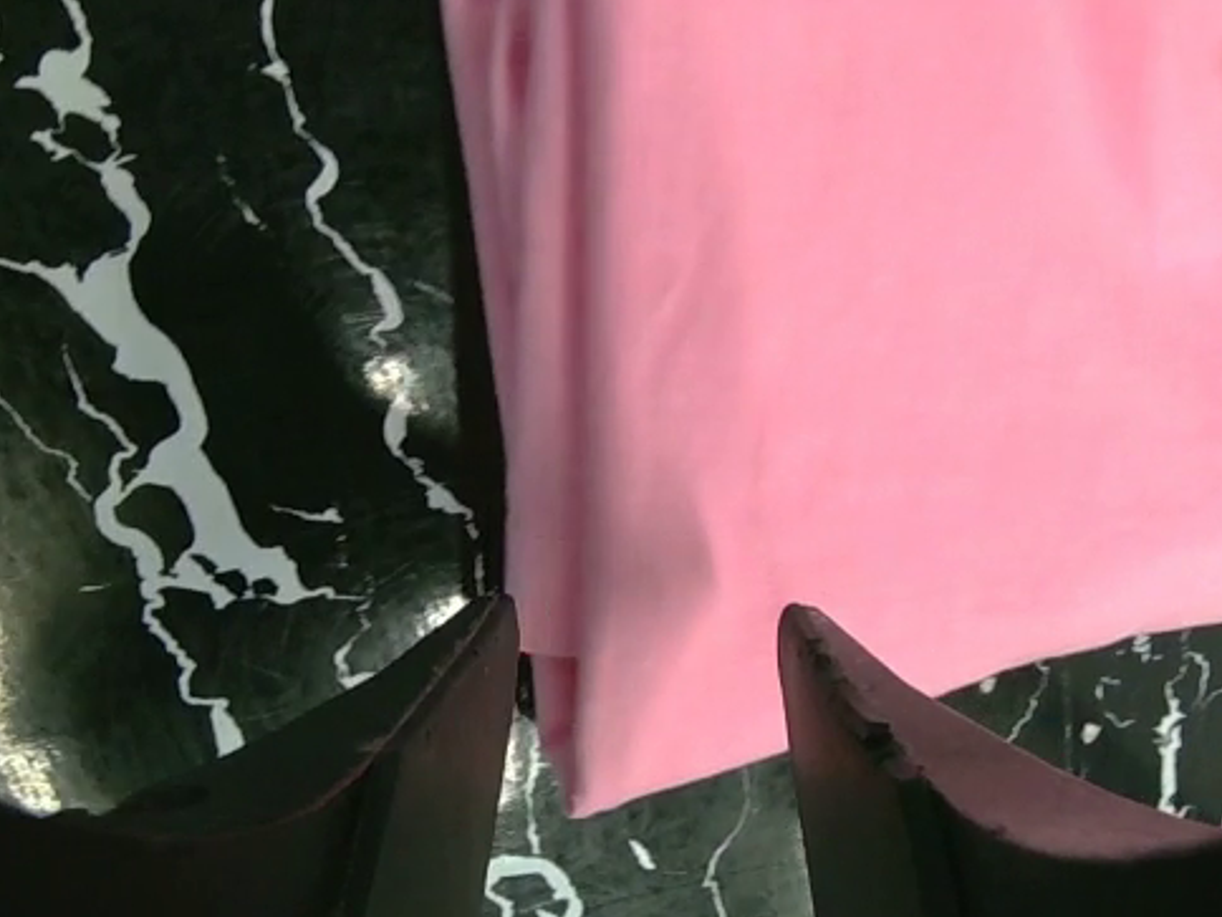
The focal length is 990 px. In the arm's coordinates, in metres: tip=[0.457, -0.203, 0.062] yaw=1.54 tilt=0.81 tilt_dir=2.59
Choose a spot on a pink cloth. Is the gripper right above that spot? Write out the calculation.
Pink cloth: at (950, 243)
Spot straight below the gripper: (586, 594)
Gap right in the picture ≈ 0.072 m
Gap up in the picture ≈ 0.061 m
Picture right, in the arm's axes = (cos(yaw), sin(yaw)) = (cos(1.54), sin(1.54)) = (0.031, 1.000)
Picture up, in the arm's axes = (-sin(yaw), cos(yaw)) = (-1.000, 0.031)
Move = gap right × picture right + gap up × picture up = 0.072 × (0.031, 1.000) + 0.061 × (-1.000, 0.031) = (-0.059, 0.074) m
Target = tip + move = (0.457, -0.203) + (-0.059, 0.074) = (0.398, -0.129) m
Length of the move = √((-0.059)² + 0.074²) = 0.095 m
Lined up (within 0.02 m)? 0.095 ≥ 0.02, so no
